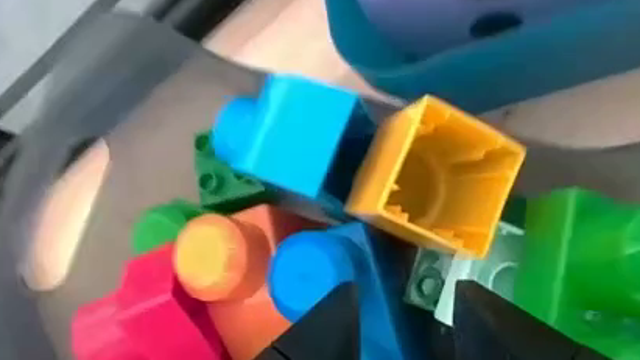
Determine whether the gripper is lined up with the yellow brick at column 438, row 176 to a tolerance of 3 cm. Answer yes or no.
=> Yes
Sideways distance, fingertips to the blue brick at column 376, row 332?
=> Left by 0.5 cm
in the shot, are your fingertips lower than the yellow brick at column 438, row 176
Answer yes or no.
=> Yes
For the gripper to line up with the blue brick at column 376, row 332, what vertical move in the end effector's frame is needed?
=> Down by 2.1 cm
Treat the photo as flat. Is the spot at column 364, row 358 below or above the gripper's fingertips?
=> Below
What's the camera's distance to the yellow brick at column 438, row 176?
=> About 14.5 cm
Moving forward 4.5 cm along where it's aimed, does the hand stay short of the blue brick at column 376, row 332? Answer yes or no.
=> No
